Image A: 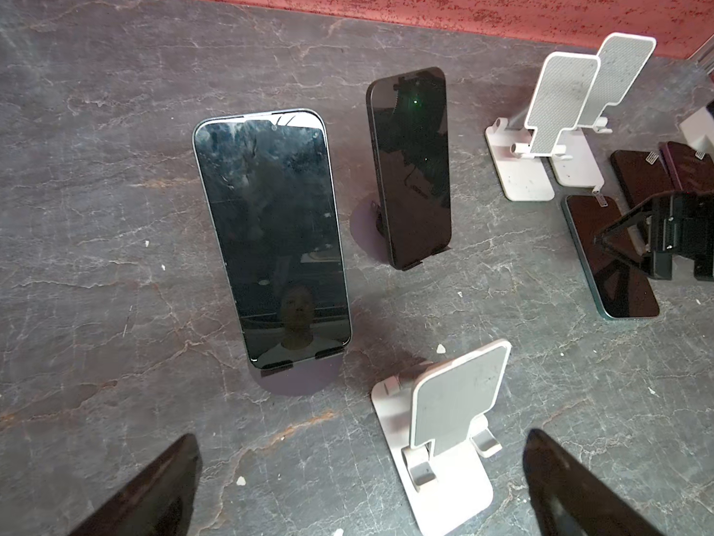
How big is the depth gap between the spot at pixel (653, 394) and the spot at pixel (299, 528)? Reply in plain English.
Just about 8.0 cm.
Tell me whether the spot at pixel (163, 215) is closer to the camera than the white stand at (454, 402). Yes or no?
no
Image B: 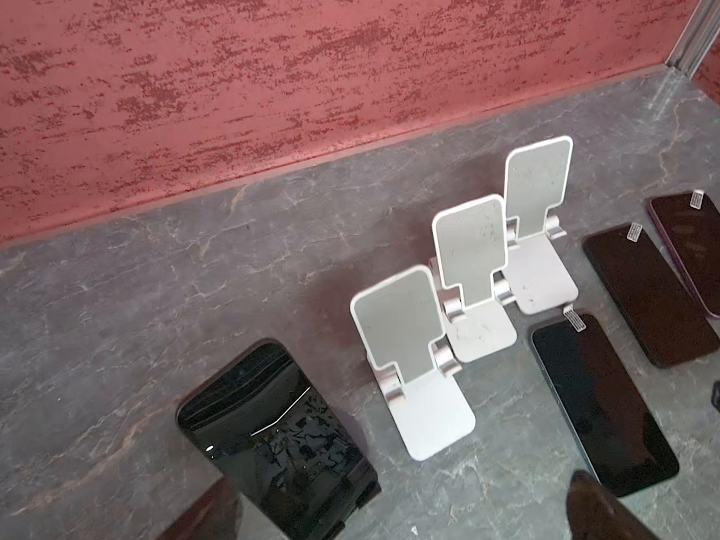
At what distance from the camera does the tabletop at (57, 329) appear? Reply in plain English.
That's 44.1 cm.
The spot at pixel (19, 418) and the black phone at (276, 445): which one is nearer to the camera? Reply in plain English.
The black phone at (276, 445) is closer.
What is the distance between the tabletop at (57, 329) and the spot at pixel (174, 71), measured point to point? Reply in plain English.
About 29.2 cm.
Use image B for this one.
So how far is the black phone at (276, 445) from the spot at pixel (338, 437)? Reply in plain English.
My estimate is 4.4 cm.
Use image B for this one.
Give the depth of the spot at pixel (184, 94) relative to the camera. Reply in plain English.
44.6 cm from the camera.
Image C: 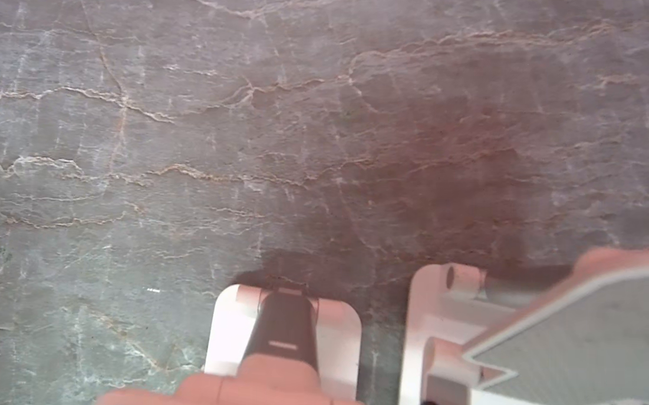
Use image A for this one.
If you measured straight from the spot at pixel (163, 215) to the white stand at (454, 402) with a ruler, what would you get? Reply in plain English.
Somewhere around 30.3 cm.
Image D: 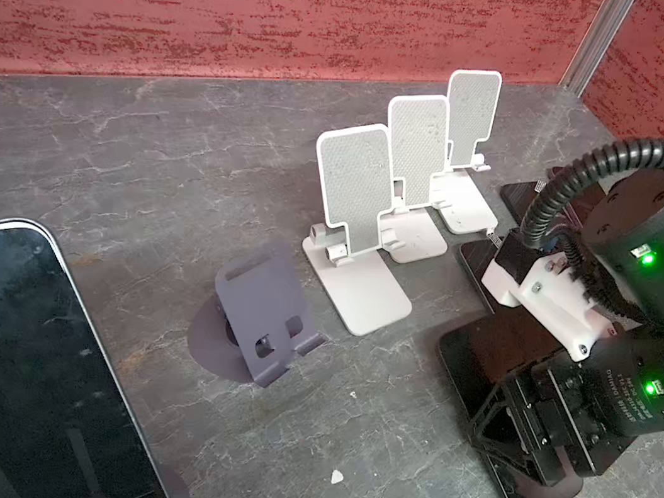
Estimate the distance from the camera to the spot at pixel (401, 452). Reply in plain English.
Depth: 30.4 cm.
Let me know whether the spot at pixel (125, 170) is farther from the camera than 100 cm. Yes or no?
no
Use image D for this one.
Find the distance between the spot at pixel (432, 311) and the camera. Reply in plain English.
39.2 cm from the camera.
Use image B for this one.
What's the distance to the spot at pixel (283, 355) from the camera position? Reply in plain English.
Looks like 24.0 cm.
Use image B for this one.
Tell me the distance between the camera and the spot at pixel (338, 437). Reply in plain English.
26.3 cm, roughly.
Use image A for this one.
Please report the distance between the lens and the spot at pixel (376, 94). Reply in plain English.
The depth is 23.1 cm.
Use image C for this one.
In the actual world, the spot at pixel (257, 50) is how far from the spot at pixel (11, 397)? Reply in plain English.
About 20.2 cm.
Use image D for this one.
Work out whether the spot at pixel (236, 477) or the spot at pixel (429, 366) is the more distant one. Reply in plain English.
I think the spot at pixel (429, 366).
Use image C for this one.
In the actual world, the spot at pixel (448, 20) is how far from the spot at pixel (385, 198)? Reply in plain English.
Around 10.2 cm.
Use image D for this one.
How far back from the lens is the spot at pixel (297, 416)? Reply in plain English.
About 31.5 cm.
